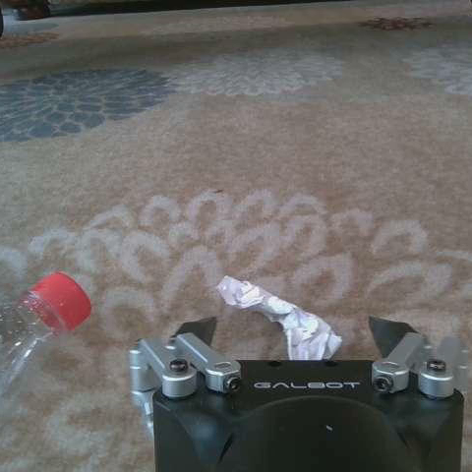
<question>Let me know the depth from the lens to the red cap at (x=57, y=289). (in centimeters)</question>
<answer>20.5 cm</answer>
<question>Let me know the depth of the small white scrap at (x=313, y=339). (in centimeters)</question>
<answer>20.6 cm</answer>
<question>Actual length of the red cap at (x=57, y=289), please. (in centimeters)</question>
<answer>3.1 cm</answer>
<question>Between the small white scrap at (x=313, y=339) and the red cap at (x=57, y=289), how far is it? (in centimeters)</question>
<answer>14.0 cm</answer>
